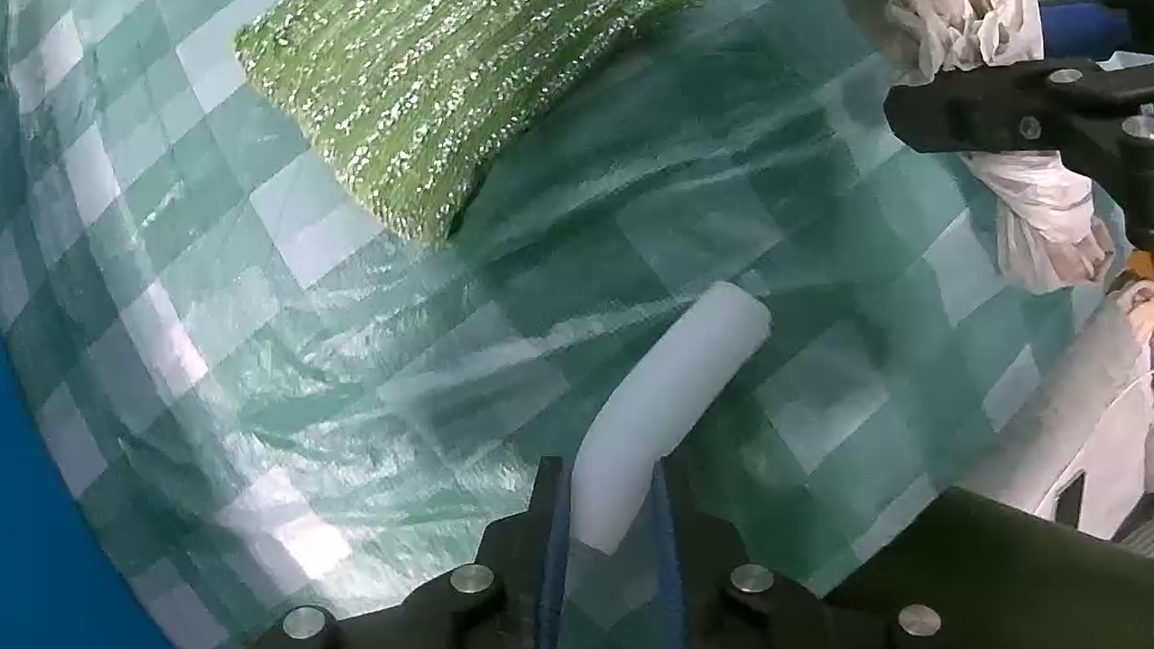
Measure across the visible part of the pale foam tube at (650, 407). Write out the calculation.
Real size ≈ 1.9 cm
Endpoints: (619, 385), (687, 434)
Size in the image = √((687 - 619)² + (434 - 385)²) = 84 px
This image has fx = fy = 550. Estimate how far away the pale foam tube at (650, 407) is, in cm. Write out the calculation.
Distance from the camera = focal length · real size / size in the image = 550 · 1.9 / 84 = 12.4 cm
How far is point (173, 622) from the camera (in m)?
0.11
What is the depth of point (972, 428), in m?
0.16
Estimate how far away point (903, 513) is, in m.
0.15
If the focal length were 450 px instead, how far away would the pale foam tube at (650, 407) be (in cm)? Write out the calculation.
Distance from the camera = focal length · real size / size in the image = 450 · 1.9 / 84 = 10.2 cm
